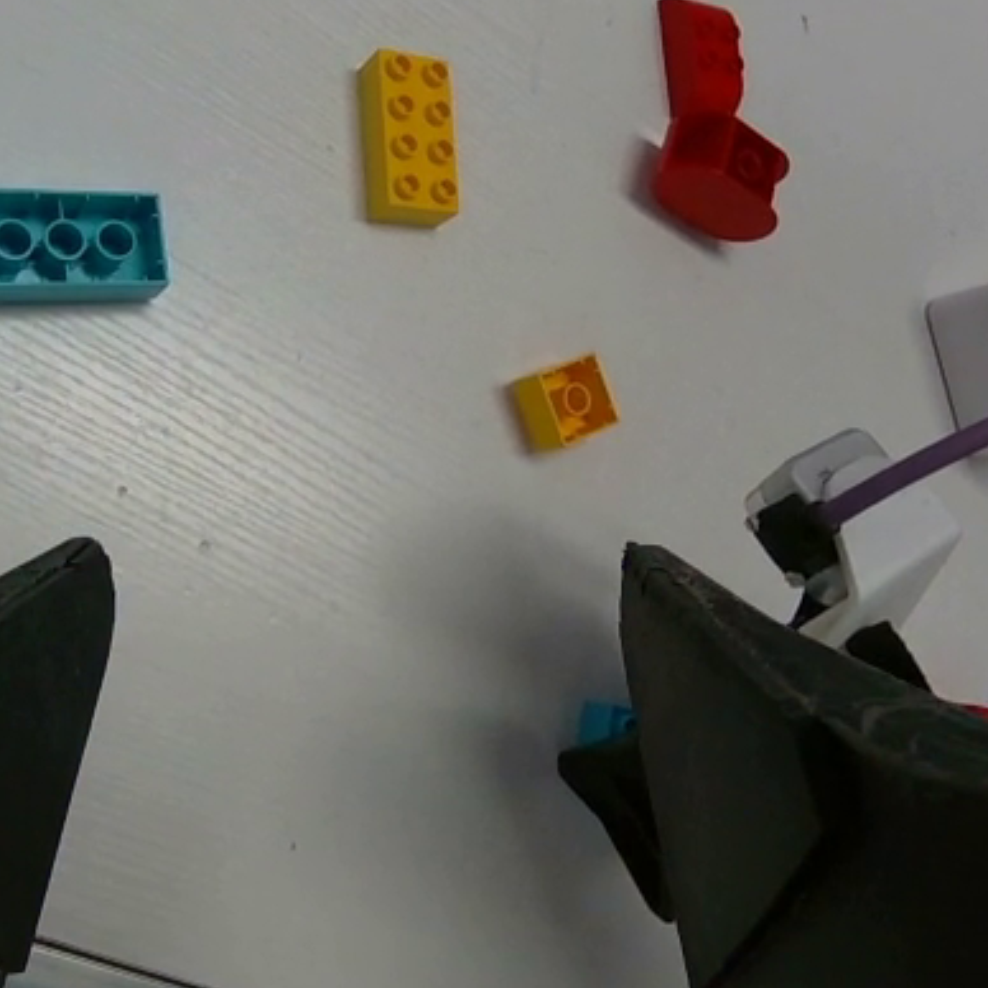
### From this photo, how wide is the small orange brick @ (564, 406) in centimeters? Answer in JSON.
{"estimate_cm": 3.9}

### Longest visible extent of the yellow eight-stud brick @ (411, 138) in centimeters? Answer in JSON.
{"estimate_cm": 6.8}

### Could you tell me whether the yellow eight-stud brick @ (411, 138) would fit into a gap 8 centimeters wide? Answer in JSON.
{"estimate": true}

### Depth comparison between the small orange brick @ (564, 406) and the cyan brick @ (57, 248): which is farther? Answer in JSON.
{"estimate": "small orange brick"}

